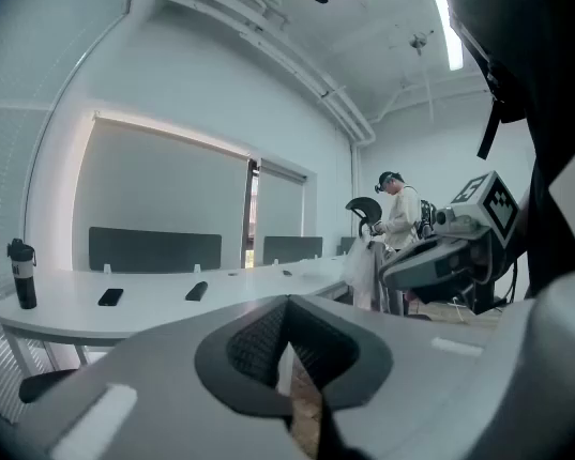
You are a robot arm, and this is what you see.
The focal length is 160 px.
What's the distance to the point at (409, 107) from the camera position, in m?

2.52 meters

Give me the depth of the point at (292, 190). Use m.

2.14 meters

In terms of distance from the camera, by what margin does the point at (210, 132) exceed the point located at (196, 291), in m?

0.45 meters

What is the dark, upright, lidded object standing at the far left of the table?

A drinks bottle

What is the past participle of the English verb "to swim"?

Swum

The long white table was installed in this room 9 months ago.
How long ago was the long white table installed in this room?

The long white table was installed 9 months ago.

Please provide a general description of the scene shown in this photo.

The photo shows a bright room with white walls, exposed ceiling pipes and windows covered by pale blinds. A long white table with dark divider panels runs along the wall, and a person in a light top and a dark cap stands near its far end. A dark gripper is visible in the foreground, and a device bearing a black-and-white square marker appears on the right.

